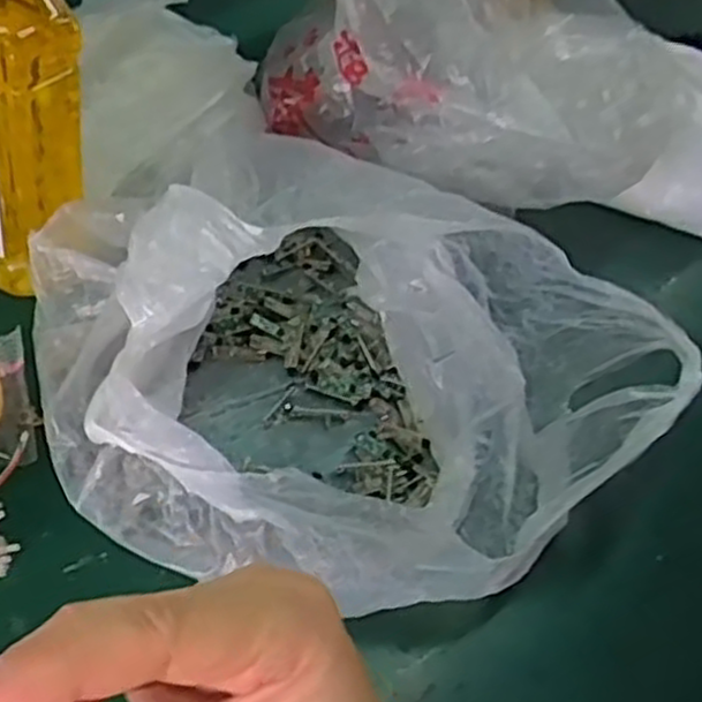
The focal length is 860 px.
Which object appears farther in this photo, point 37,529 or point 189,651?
point 37,529

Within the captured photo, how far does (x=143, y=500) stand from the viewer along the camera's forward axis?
1.341 feet

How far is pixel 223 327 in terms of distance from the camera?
53.0cm

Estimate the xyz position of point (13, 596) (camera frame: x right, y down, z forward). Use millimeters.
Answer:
(-156, 114, 378)

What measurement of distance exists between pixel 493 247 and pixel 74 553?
0.305 meters

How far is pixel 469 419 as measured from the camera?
485 mm

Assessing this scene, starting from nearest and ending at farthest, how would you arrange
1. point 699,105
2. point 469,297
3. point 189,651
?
point 189,651 < point 469,297 < point 699,105

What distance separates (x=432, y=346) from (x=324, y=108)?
0.221 meters

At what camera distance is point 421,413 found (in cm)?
50.0

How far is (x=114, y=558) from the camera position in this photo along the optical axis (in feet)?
1.316

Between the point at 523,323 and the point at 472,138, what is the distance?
14.0cm

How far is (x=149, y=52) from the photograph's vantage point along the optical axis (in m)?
0.629

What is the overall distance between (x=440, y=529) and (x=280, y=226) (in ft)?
0.560

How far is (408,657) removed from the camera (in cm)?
39.9

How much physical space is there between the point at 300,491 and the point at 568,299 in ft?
0.717

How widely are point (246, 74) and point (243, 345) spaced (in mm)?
297

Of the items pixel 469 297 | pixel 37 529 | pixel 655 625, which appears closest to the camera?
pixel 37 529

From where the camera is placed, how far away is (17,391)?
17.88 inches

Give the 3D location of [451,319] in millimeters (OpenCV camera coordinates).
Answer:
(54, -17, 496)

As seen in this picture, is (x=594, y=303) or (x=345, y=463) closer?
(x=345, y=463)

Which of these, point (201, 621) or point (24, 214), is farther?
point (24, 214)

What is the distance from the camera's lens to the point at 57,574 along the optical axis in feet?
1.285

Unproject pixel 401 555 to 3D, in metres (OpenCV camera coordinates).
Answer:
(0.023, 0.093, 0.396)
